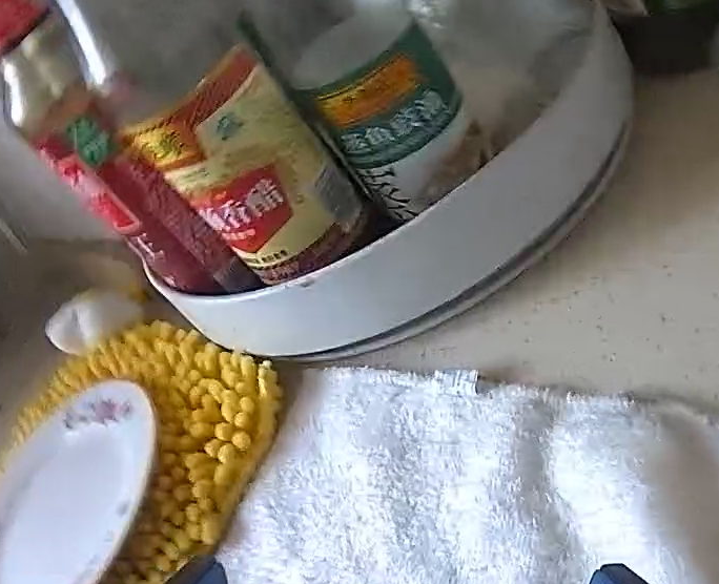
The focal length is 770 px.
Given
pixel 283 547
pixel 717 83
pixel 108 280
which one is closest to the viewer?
pixel 283 547

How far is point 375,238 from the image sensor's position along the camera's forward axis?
357mm

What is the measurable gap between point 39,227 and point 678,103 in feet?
1.43

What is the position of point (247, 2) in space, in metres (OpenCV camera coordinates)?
(-0.045, -0.115, 0.297)

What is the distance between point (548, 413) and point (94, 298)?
32.5cm

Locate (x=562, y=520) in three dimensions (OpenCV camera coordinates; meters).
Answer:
(0.066, 0.074, 0.244)

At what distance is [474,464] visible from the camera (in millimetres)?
282

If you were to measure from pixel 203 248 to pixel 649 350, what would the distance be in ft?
0.69

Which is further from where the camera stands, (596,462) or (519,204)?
(519,204)

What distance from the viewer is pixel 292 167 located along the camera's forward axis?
324mm

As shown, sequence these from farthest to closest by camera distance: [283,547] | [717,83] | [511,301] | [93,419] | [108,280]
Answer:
1. [108,280]
2. [93,419]
3. [717,83]
4. [511,301]
5. [283,547]

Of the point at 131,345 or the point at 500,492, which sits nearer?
the point at 500,492

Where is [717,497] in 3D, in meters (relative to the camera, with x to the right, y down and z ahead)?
(0.109, 0.060, 0.217)

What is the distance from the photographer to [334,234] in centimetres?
34.3

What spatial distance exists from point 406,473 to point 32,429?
0.29 meters

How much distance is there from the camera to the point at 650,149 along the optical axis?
14.49 inches

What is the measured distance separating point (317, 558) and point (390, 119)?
0.580 feet

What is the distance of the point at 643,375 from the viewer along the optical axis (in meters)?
0.28

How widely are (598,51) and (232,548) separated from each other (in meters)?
0.28

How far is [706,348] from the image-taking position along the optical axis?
0.27m

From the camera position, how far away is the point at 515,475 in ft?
0.88

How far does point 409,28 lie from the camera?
30.8cm

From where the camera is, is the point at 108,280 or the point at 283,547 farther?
the point at 108,280
